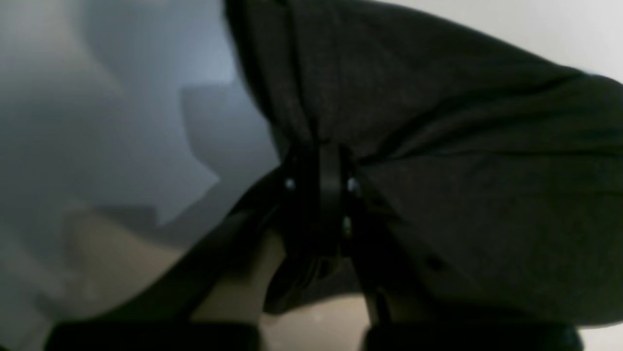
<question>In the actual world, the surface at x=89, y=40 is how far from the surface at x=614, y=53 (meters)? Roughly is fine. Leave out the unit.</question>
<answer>0.35</answer>
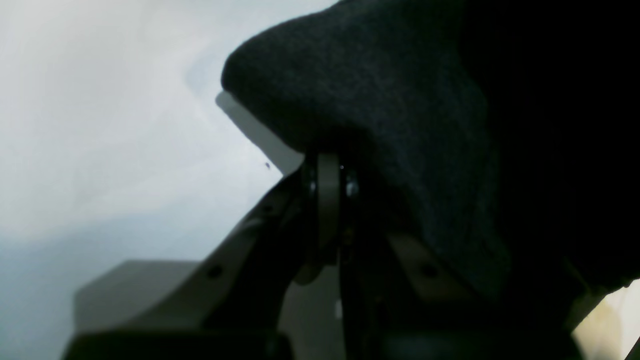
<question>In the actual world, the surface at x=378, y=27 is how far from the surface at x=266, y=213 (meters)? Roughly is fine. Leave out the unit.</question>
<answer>0.09</answer>
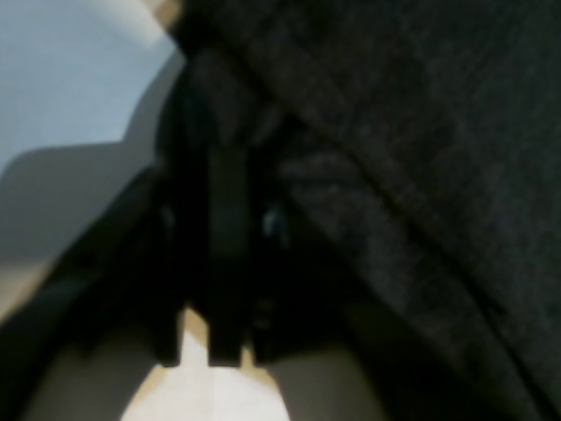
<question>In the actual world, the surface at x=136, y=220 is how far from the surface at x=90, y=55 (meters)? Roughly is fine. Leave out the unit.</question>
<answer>0.04</answer>
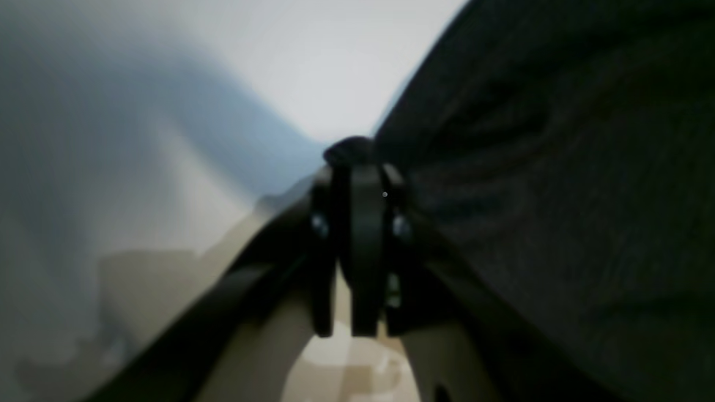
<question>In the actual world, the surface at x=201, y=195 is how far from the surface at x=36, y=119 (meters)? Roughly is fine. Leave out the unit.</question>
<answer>0.10</answer>
